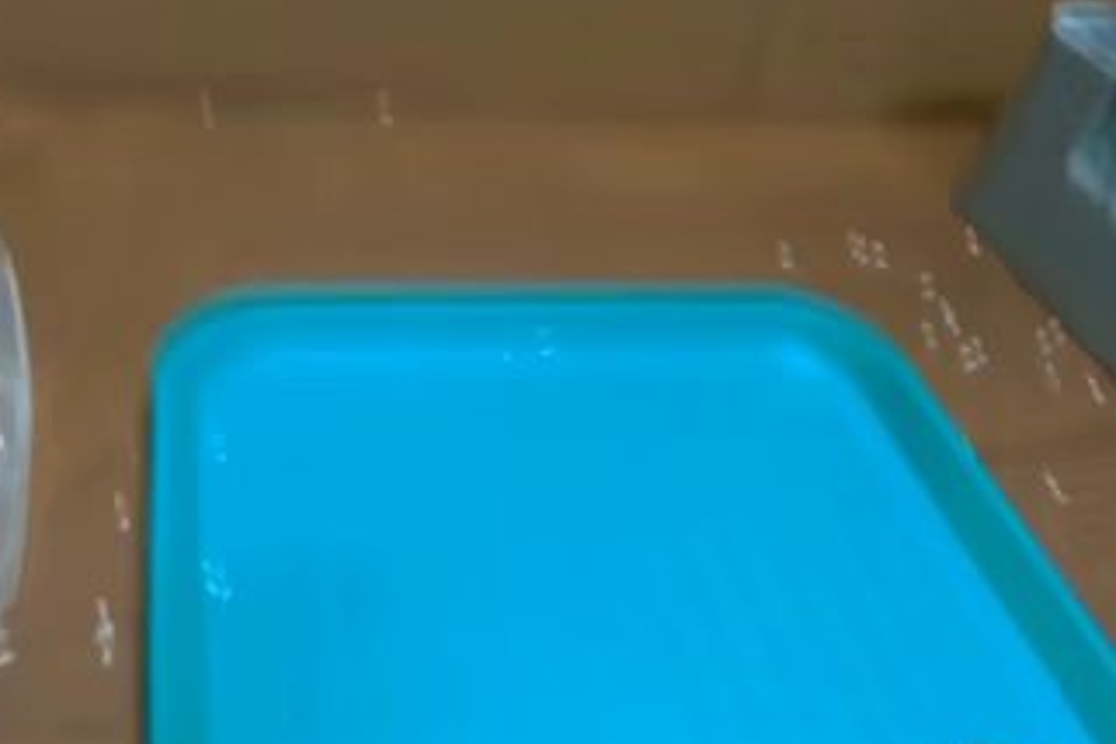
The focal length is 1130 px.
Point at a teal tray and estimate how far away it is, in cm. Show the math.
Location: (613, 599)
Endpoints: (151, 655), (1114, 655)
Size in pixels = 1114 - 151 = 963 px
Real size ≈ 30.5 cm
Distance from the camera = focal length · real size / size in pixels = 1130 · 30.5 / 963 = 35.8 cm
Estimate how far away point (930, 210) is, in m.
0.60
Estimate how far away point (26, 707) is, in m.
0.32
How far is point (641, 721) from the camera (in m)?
0.34
